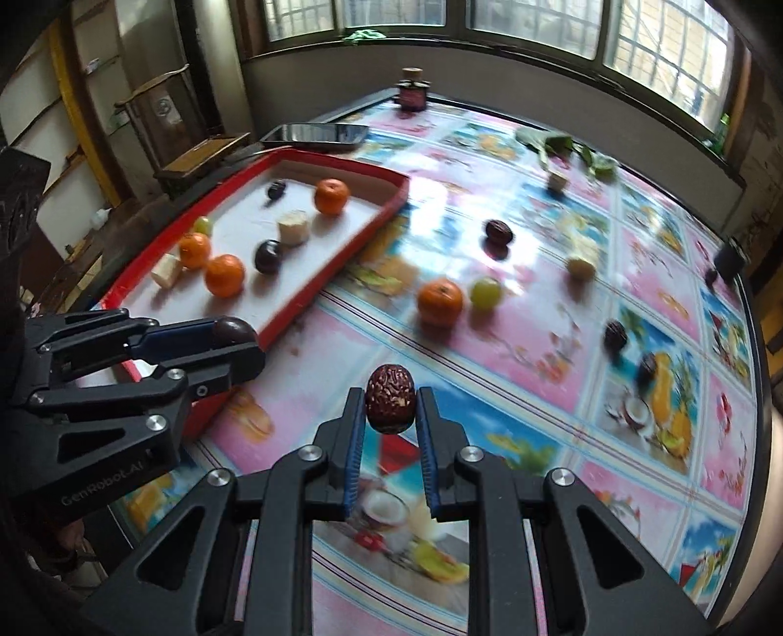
[request] Exceeds 0.07 m in width: the orange? Yes or no?
[reply] no
[request] For the green grape and the wrinkled red date, whose distance to the camera is larger?
[reply] the green grape
